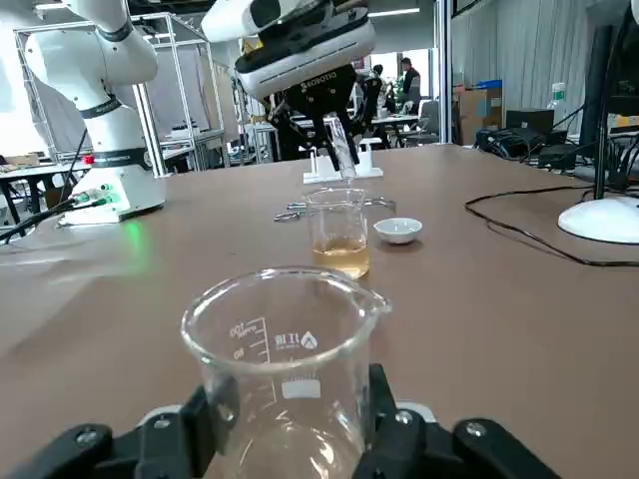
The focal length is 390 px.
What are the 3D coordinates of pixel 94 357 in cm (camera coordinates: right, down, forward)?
(-21.3, 11.0, 36.1)

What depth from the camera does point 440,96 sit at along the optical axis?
1494 mm

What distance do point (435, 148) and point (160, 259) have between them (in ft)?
3.791

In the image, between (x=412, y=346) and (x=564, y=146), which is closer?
(x=412, y=346)

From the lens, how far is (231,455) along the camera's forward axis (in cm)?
12.2

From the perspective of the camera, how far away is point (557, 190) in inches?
29.13

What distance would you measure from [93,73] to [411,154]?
3.242 feet

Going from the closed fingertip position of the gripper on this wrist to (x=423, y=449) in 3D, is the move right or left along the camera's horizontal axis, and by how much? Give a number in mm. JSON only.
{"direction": "right", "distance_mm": 34}

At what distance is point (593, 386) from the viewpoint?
265 millimetres

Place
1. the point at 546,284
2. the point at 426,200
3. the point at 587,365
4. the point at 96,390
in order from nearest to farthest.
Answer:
1. the point at 587,365
2. the point at 96,390
3. the point at 546,284
4. the point at 426,200

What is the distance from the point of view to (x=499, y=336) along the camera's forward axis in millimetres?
329

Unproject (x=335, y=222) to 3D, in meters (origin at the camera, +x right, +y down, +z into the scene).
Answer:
(0.017, -0.022, 0.443)

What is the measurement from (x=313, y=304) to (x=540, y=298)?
0.312m

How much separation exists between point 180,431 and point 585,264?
47.9 centimetres

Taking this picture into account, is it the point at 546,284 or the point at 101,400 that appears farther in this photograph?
the point at 546,284

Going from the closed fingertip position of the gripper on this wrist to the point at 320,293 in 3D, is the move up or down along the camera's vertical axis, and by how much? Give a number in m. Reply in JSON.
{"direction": "up", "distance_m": 0.033}

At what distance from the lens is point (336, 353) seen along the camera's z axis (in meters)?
0.115

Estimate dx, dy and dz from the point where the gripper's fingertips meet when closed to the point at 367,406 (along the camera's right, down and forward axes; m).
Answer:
(0.025, 0.002, -0.023)

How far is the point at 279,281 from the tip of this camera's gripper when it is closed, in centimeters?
3.9

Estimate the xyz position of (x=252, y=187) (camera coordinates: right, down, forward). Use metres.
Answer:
(-0.193, -0.153, 1.089)

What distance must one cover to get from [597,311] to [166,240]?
0.636 meters

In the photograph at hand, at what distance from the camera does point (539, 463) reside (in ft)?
0.283

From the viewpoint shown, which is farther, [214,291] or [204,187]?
[204,187]

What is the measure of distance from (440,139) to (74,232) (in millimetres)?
1308

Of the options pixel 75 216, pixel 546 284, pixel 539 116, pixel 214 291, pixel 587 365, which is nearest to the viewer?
pixel 214 291

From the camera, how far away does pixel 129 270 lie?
0.570 m

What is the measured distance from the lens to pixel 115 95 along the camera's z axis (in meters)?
0.839
